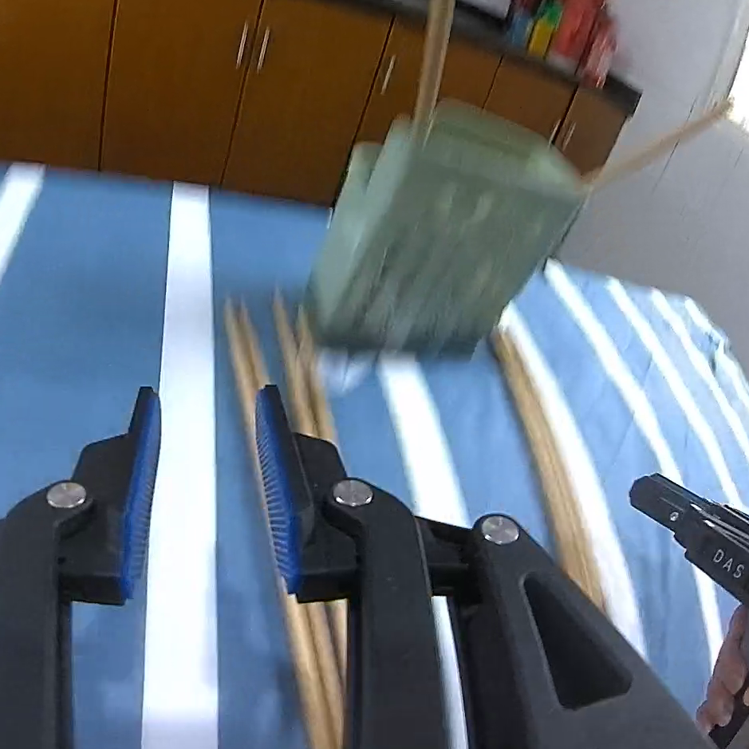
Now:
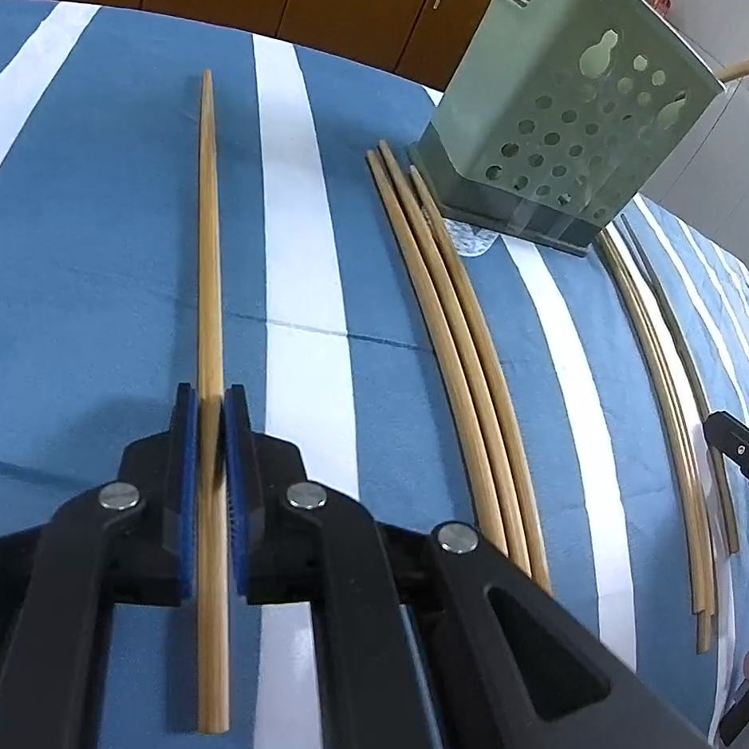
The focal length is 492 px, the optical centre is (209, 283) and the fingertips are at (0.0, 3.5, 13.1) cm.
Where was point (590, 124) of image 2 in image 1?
[444, 260]
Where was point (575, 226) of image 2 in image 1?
[453, 338]
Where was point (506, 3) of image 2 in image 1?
[357, 175]
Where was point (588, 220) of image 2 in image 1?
[465, 330]
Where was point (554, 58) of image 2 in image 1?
[397, 214]
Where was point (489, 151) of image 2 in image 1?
[353, 296]
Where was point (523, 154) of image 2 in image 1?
[385, 293]
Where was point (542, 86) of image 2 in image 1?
[391, 236]
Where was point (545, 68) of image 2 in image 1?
[391, 221]
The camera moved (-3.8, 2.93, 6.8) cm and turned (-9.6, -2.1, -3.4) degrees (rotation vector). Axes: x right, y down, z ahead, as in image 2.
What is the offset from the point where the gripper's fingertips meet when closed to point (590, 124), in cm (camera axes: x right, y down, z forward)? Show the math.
Same point in image 1: (444, 260)
Lens distortion: too large to triangulate
Depth by eye ~ 16.5 cm
Right of the camera ~ 17.4 cm
Down from the camera ~ -7.2 cm
Offset = (right, down, depth) - fingertips = (17.4, -7.2, 16.5) - (0.0, 3.5, 13.1) = (17.4, -10.7, 3.4) cm
Between the fingers? no
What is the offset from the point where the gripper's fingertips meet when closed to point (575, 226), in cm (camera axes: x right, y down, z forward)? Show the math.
Same point in image 1: (453, 338)
Lens distortion: too large to triangulate
Depth by eye ~ 21.8 cm
Right of the camera ~ 20.5 cm
Down from the camera ~ -3.2 cm
Offset = (right, down, depth) - fingertips = (20.5, -3.2, 21.8) - (0.0, 3.5, 13.1) = (20.5, -6.7, 8.7) cm
Between the fingers? no
